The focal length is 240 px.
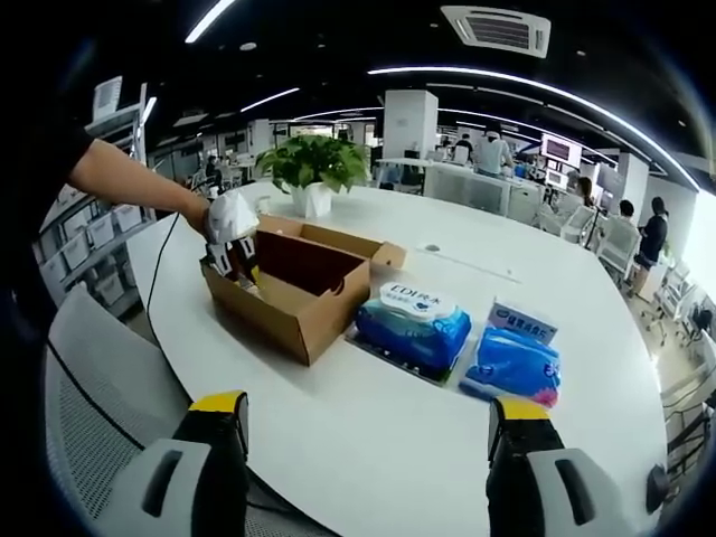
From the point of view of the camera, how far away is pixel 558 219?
177.0 centimetres

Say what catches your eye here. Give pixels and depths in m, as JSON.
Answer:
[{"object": "table", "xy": [369, 425], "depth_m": 0.232}]

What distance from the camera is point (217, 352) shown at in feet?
0.986

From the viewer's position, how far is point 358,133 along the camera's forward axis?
5.333m

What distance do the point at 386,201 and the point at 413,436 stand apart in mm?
947

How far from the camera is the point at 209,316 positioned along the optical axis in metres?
0.367

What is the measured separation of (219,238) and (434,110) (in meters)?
6.313

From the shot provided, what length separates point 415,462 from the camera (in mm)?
194

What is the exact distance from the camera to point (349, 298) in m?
0.331

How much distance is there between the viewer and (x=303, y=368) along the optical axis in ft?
0.965

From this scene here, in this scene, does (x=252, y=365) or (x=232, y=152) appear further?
(x=232, y=152)

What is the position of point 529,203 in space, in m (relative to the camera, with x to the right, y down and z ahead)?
(2.008, -1.073, 2.320)

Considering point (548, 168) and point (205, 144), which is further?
point (205, 144)

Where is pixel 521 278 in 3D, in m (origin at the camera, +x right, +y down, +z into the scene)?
(0.378, -0.027, 0.498)

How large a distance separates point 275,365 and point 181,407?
163 millimetres

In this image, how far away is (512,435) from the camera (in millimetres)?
66

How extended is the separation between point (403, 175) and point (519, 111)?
3809 mm

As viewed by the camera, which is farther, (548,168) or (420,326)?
(548,168)
